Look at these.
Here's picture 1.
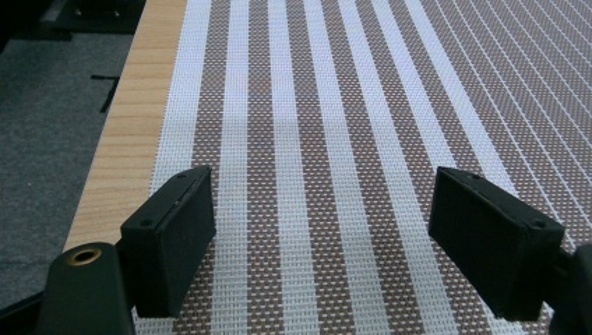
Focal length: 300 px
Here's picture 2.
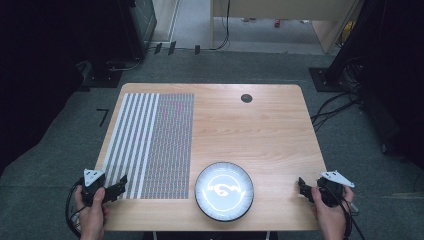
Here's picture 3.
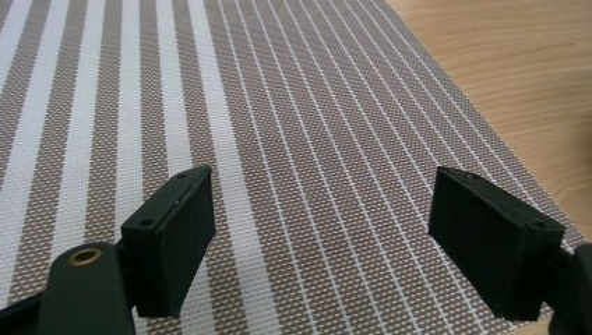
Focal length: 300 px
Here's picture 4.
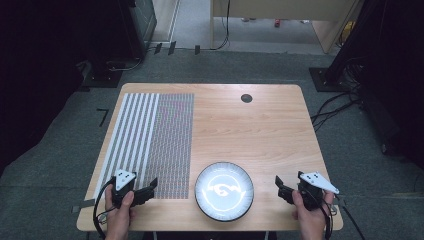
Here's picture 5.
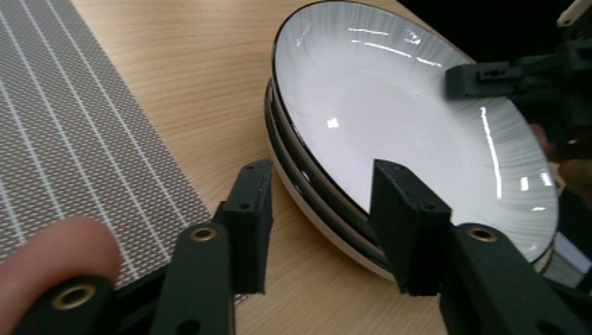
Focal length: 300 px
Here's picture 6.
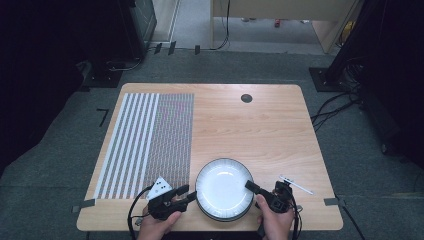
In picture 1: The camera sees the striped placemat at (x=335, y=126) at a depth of 5.5 inches.
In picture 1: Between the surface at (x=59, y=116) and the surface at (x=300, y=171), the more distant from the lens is the surface at (x=59, y=116).
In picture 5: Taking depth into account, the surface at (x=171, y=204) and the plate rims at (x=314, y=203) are 2.6 inches apart.
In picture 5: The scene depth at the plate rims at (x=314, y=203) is 4.6 inches.
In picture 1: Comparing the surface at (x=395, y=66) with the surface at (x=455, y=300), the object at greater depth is the surface at (x=395, y=66).
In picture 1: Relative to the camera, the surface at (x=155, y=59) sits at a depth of 6.1 inches.
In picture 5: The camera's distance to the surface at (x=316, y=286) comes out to 5.5 inches.
